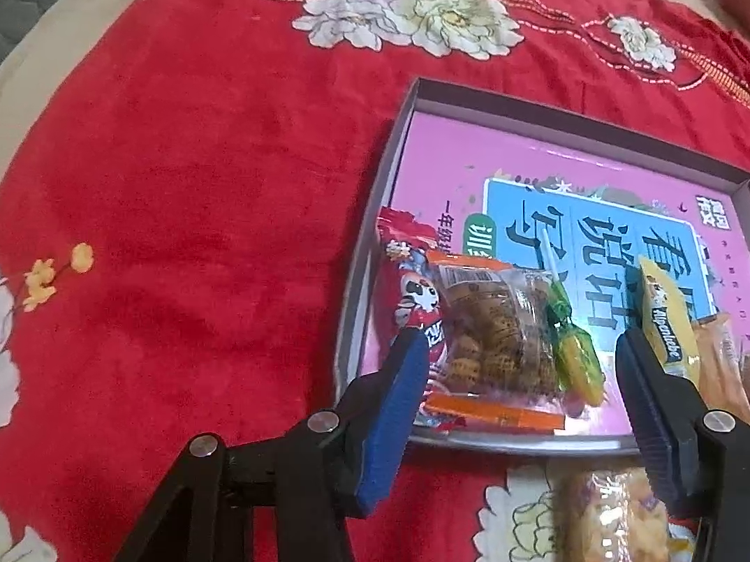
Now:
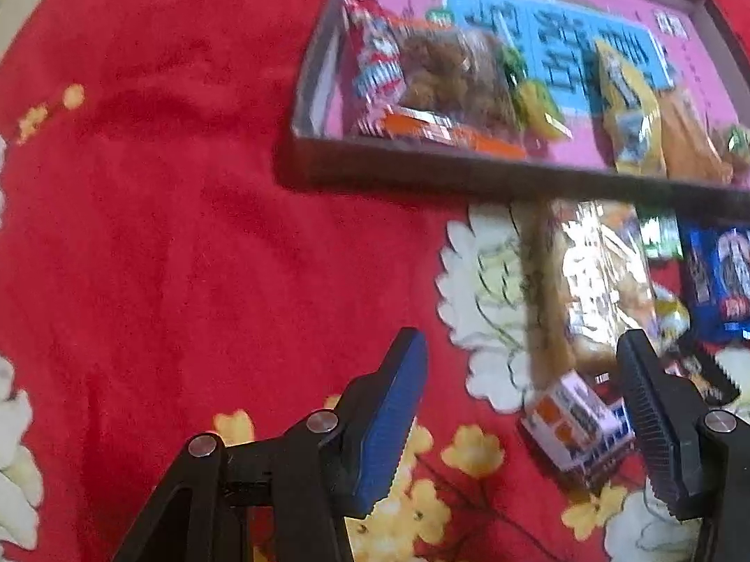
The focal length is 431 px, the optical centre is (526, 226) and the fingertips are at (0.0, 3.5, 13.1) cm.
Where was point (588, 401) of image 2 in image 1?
out of view
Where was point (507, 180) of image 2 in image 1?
[546, 457]
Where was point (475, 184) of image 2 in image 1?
[515, 457]
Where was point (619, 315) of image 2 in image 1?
out of view
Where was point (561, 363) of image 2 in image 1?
out of view
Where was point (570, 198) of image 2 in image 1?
[603, 469]
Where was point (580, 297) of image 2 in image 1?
out of view
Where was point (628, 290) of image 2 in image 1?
[647, 545]
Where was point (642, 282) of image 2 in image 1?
[661, 538]
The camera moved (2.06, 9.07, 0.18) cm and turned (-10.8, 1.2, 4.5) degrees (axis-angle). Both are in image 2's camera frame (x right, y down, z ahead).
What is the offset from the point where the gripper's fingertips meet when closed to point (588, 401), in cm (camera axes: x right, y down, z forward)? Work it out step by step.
Match in image 1: out of view, so can't triangulate
Depth ≈ 15.3 cm
Right of the camera ≈ 2.4 cm
Down from the camera ≈ 6.6 cm
Offset = (right, down, depth) - fingertips = (2.4, 6.6, 15.3) - (0.0, 3.5, 13.1) = (2.4, 3.1, 2.2) cm
If I closed now, would that point be between the fingertips? no
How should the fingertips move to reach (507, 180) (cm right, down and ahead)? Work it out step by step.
Match in image 1: (546, 457)
Lens distortion: too large to triangulate
Depth ≈ 19.3 cm
Right of the camera = (x - centre x) * depth / focal length = (507 - 526) * 19.3 / 431 = -0.9 cm
Down from the camera = (y - centre y) * depth / focal length = (180 - 226) * 19.3 / 431 = -2.1 cm
Offset = (right, down, depth) - fingertips = (-0.9, -2.1, 19.3) - (0.0, 3.5, 13.1) = (-0.9, -5.6, 6.2) cm
If I closed now, would that point be between the fingertips? no
